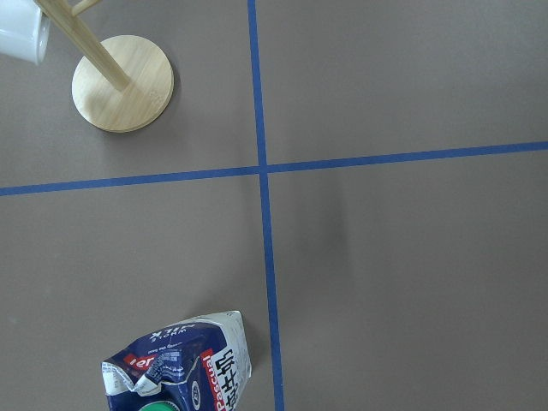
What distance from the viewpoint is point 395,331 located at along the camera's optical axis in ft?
1.43

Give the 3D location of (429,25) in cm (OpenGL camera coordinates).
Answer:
(19.4, 22.8, -49.7)

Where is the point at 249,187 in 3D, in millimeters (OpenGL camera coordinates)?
(-30, 24, -474)

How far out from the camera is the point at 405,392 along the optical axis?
0.42 metres

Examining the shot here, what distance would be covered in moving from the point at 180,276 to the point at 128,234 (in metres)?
0.08

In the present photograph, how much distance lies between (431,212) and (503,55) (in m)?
0.22

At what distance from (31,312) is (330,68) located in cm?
46.2

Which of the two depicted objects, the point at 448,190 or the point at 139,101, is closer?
the point at 448,190

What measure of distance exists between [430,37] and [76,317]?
21.34 inches

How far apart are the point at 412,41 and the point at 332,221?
0.813ft

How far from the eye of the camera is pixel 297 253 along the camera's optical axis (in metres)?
0.46

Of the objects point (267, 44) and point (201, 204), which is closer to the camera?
point (201, 204)

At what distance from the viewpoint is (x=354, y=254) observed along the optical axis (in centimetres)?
45.3

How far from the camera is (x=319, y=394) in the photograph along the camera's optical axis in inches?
16.91

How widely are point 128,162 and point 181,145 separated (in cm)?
6.9

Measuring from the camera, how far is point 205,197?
475mm

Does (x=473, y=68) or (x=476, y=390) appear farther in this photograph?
(x=473, y=68)

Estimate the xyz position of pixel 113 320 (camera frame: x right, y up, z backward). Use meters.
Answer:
(-0.185, -0.129, -0.456)

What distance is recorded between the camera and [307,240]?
459mm

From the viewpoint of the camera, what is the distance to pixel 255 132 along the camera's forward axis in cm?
48.6

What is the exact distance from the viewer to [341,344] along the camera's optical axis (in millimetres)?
437
